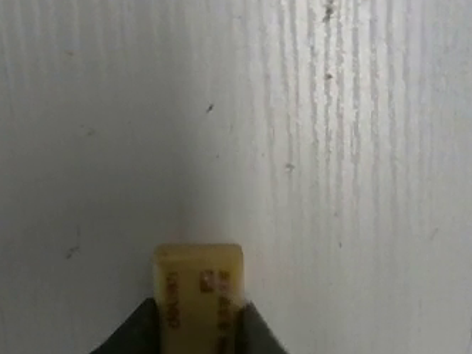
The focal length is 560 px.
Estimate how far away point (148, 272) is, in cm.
14.7
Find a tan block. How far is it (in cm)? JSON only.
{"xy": [198, 306], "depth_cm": 13.5}
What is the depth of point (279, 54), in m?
0.132
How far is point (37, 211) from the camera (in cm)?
14.1
